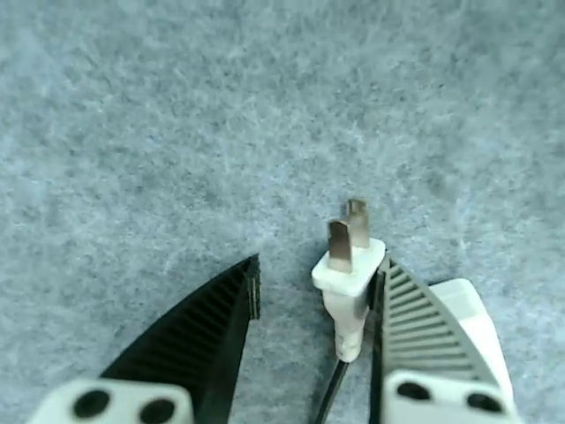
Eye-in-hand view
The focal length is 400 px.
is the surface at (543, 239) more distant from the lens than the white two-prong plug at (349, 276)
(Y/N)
Y
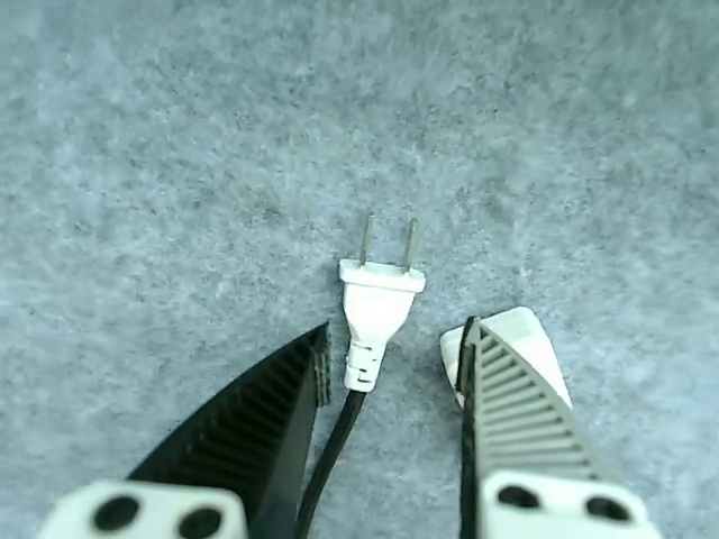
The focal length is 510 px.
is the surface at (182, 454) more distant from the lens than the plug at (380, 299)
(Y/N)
N
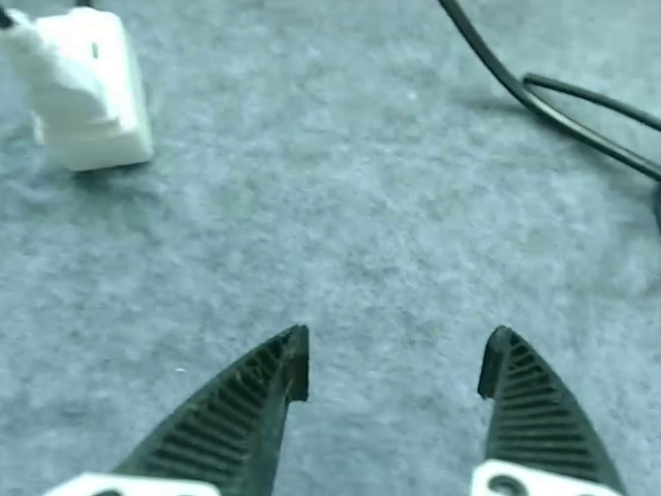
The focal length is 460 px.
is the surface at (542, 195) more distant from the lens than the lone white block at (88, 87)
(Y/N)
Y
